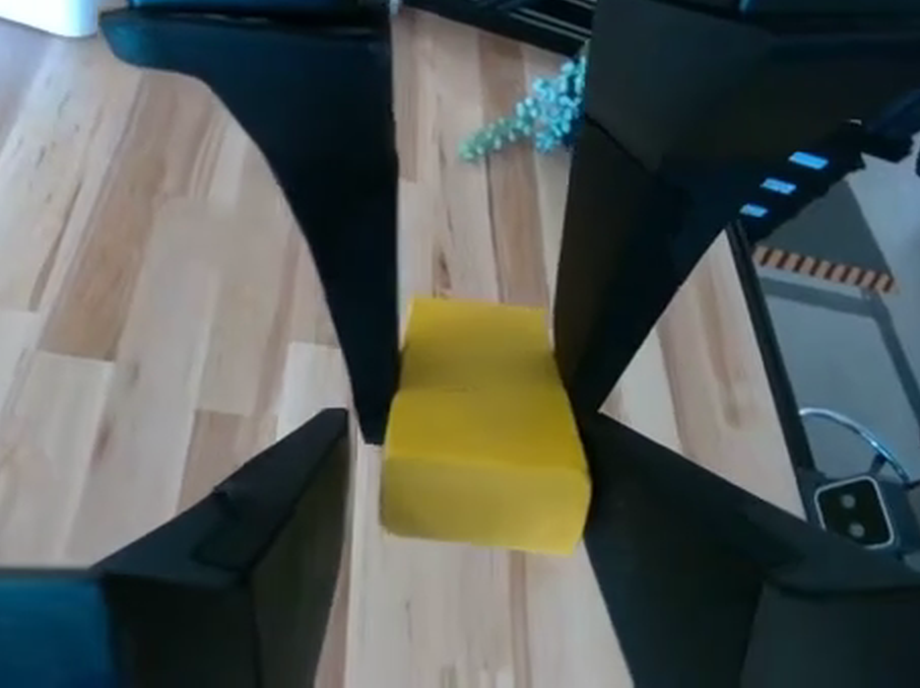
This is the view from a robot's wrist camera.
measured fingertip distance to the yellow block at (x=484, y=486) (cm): 1.5
